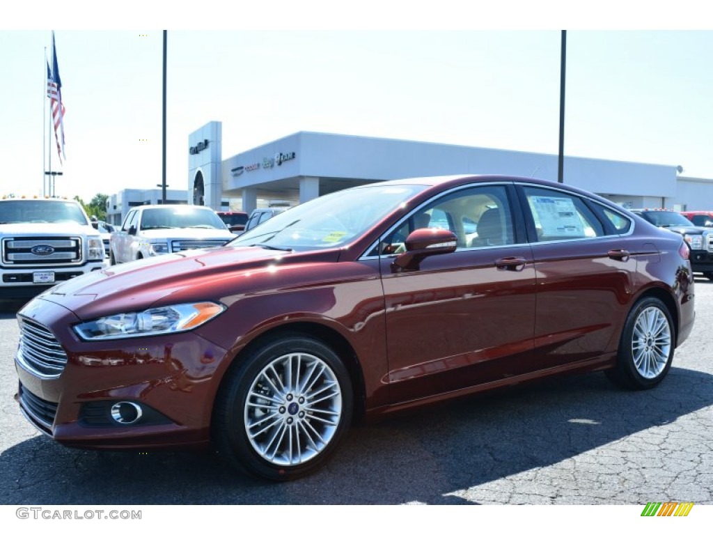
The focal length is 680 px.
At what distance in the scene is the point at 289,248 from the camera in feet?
13.6

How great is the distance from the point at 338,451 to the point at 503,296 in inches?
56.1

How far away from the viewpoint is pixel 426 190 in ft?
14.4

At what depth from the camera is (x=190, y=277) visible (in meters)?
3.55

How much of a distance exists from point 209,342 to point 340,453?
1.21m

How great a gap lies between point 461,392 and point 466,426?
393 mm

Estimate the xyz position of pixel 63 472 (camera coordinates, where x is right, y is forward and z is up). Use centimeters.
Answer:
(-159, 369, -111)

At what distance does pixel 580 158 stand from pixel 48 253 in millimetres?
37379

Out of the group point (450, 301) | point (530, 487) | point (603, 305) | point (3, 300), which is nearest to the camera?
point (530, 487)

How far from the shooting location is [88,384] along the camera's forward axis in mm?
3219

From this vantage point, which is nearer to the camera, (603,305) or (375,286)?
(375,286)

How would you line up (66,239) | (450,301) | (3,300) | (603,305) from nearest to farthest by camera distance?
(450,301) < (603,305) < (66,239) < (3,300)

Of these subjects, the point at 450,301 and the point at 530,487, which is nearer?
the point at 530,487

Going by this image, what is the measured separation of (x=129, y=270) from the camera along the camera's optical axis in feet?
13.0

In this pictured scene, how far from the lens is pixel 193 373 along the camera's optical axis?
3.27 m

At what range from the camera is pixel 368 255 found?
3.96 metres

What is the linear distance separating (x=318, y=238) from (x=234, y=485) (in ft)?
5.16

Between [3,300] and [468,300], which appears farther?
[3,300]

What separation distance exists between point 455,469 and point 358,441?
0.73 metres

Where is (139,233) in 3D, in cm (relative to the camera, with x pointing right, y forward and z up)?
(-414, 1302, 66)

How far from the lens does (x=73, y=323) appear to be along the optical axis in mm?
3328

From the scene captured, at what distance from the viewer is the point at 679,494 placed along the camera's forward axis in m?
3.43

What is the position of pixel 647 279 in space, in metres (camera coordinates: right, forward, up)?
(2.26, 5.30, -0.09)
